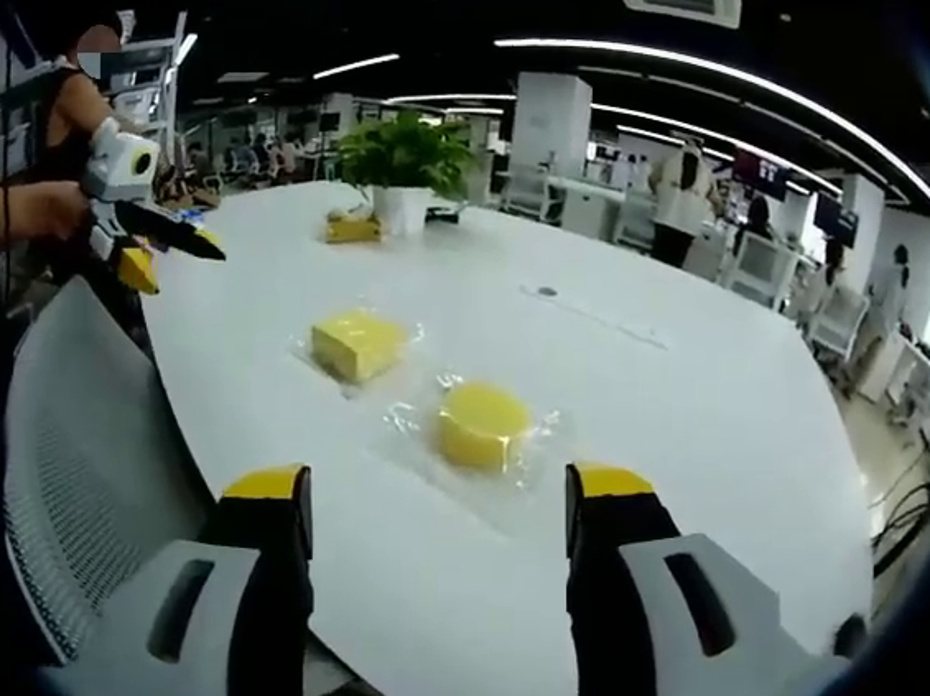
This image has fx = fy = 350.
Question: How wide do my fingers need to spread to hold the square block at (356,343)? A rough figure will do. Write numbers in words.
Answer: ten centimetres

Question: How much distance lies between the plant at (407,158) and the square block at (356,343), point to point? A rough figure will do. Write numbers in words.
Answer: fifty-four centimetres

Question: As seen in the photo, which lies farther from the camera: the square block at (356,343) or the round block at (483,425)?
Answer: the square block

